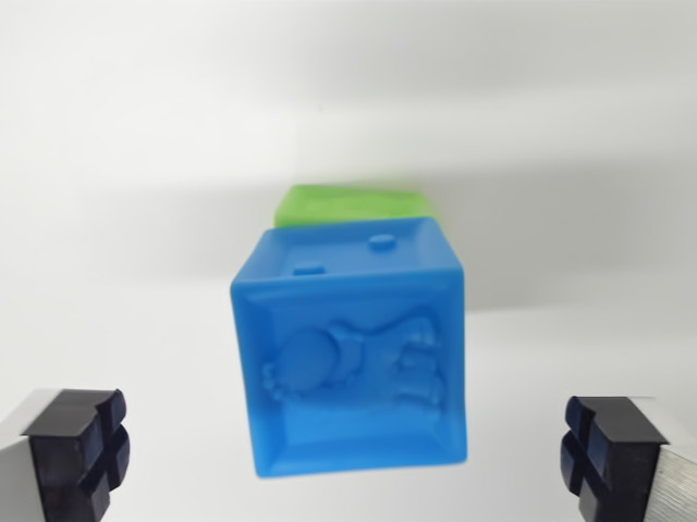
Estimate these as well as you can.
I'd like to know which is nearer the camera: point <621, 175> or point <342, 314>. point <342, 314>
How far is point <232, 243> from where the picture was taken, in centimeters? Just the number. 23.1
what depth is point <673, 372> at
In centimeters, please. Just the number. 24.7
